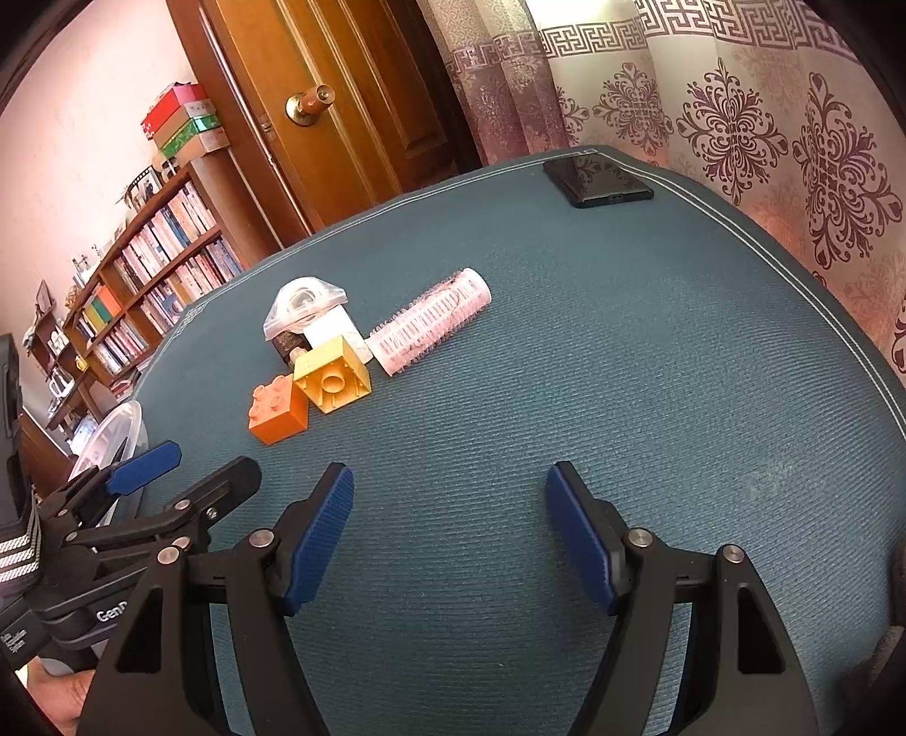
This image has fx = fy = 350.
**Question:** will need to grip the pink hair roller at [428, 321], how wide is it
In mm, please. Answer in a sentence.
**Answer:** A grasp on the pink hair roller at [428, 321] requires a jaw opening of about 26 mm.

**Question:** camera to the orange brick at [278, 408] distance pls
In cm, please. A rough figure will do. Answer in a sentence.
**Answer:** Seen from the camera, the orange brick at [278, 408] lies at a depth of 17 cm.

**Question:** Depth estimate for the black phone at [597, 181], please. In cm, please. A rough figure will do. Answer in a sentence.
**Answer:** The distance from the camera to the black phone at [597, 181] is 27 cm.

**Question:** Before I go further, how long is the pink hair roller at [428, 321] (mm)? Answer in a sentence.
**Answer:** The estimated length of the pink hair roller at [428, 321] is 70 mm.

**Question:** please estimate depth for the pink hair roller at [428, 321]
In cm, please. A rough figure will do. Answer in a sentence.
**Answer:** Seen from the camera, the pink hair roller at [428, 321] lies at a depth of 18 cm.

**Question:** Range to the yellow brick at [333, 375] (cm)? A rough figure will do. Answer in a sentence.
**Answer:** In camera coordinates, the yellow brick at [333, 375] has a depth of 17 cm.

